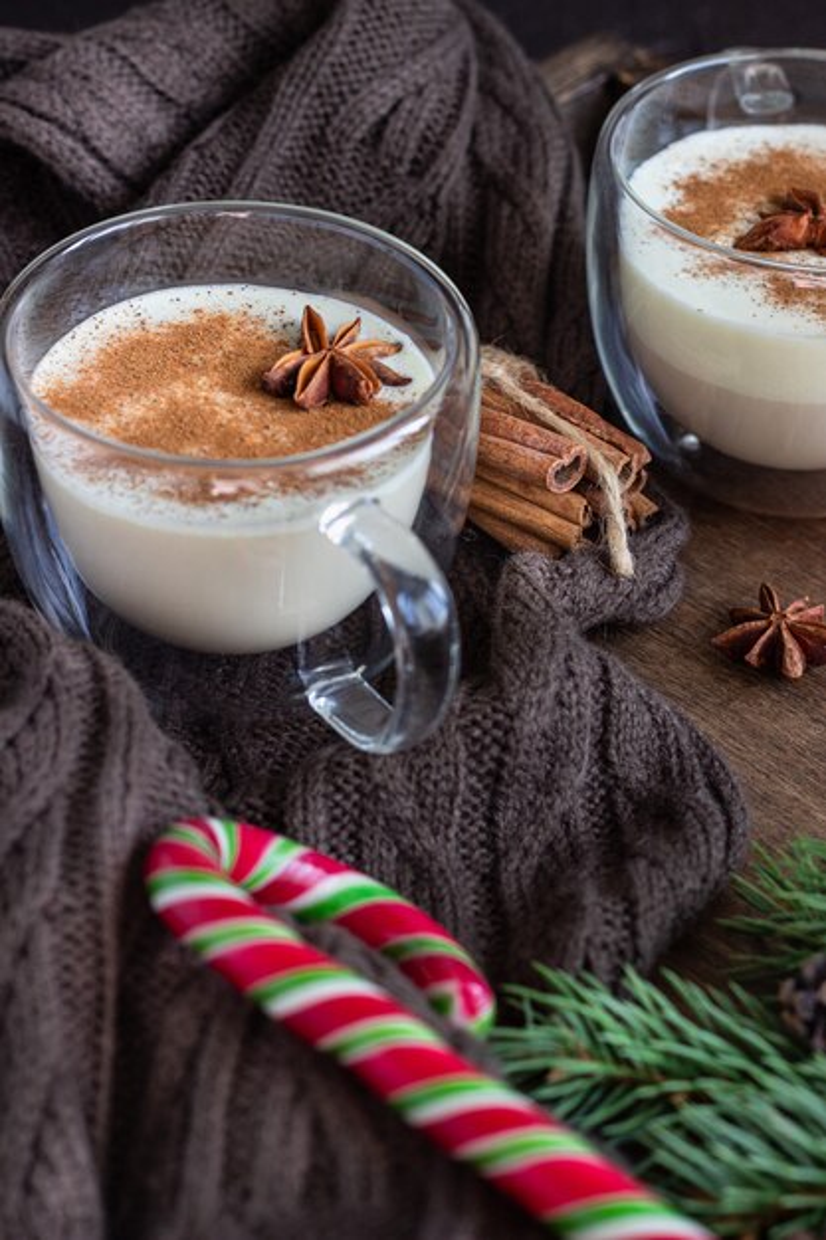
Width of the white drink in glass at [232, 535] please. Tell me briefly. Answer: The white drink in glass at [232, 535]: about 3.0 inches.
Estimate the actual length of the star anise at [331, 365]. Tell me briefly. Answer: It's 1.1 inches long.
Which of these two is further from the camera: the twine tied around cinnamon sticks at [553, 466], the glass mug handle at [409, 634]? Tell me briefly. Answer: The twine tied around cinnamon sticks, I'd say.
